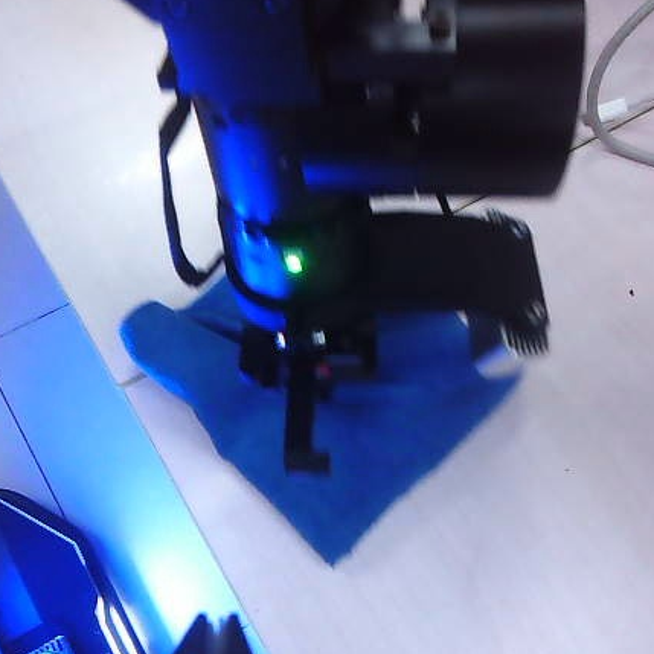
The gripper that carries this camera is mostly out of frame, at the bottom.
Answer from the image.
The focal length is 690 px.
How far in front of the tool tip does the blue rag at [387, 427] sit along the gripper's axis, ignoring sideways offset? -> ~0.232 metres
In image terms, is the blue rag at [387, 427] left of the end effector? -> nope
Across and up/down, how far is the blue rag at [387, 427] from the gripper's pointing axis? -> right by 0.062 metres, down by 0.145 metres
